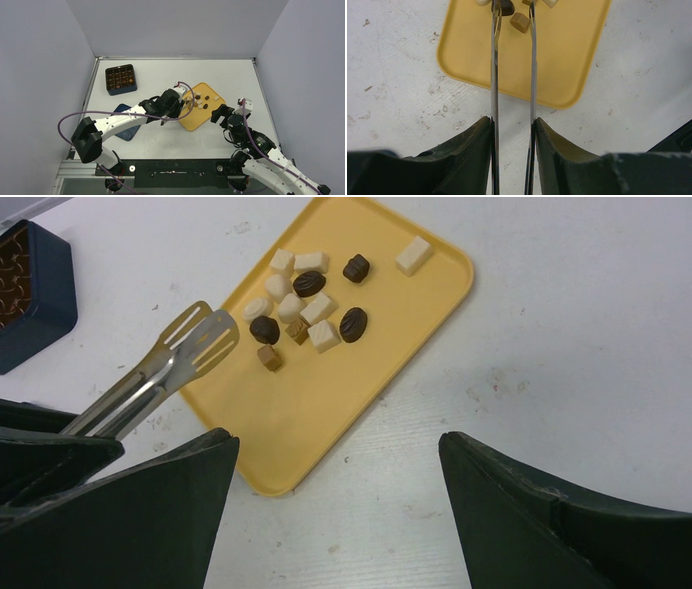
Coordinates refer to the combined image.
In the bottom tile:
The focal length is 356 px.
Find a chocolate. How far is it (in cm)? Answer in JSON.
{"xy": [314, 307], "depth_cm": 37.0}
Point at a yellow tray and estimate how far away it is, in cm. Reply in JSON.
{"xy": [310, 409], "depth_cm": 36.1}
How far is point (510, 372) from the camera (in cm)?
30.5
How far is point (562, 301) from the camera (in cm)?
30.5
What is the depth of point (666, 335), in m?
0.273
